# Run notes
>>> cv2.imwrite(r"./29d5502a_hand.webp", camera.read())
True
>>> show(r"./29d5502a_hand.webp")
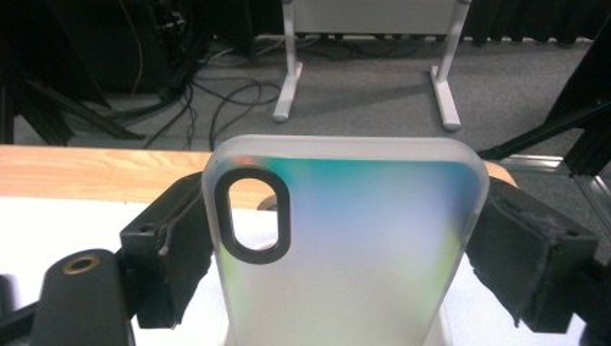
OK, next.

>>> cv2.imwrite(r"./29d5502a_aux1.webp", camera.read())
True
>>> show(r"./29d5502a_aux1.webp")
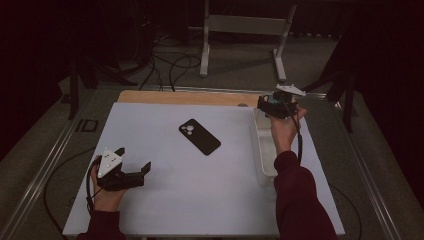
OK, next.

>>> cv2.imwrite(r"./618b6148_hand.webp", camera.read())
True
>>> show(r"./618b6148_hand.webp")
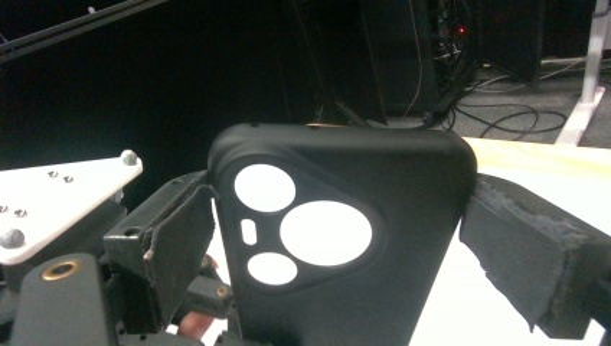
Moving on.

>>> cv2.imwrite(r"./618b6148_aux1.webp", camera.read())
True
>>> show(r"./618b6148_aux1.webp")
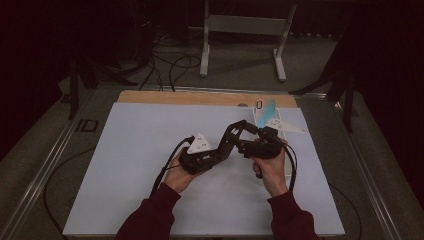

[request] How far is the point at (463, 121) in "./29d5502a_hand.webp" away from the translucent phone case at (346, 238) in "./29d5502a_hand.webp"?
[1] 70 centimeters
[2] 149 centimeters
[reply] 2
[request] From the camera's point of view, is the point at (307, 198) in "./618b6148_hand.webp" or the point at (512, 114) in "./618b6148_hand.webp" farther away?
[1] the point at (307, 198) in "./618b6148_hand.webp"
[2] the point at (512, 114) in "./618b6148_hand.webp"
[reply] 2
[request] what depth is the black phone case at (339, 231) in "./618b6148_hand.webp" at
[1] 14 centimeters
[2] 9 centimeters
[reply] 2
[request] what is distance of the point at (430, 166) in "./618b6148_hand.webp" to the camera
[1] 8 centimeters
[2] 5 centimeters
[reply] 1
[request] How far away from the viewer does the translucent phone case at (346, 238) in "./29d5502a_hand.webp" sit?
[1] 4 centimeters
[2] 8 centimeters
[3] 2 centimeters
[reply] 2
